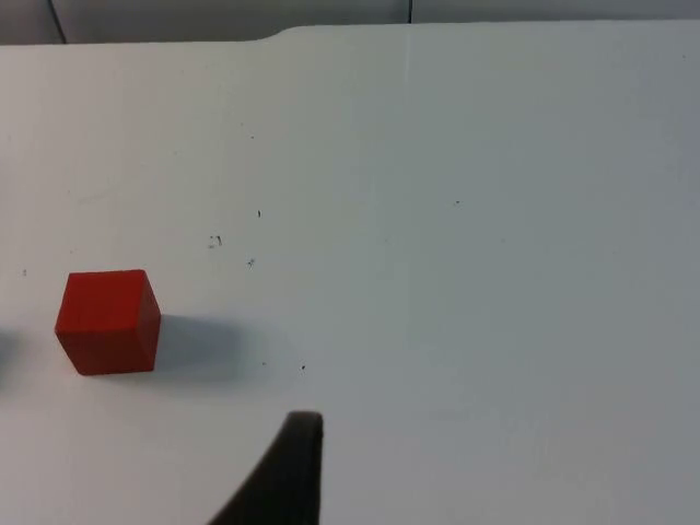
The surface at (524, 351) sits 467 millimetres from the camera.
The surface at (446, 428) sits 429 millimetres from the camera.
The surface at (137, 93) sits 667 millimetres from the camera.
The surface at (692, 128) sits 626 millimetres from the camera.
The surface at (98, 454) sits 419 millimetres from the camera.
The surface at (381, 287) sits 506 millimetres from the camera.
The surface at (416, 394) appears at a camera distance of 446 millimetres.
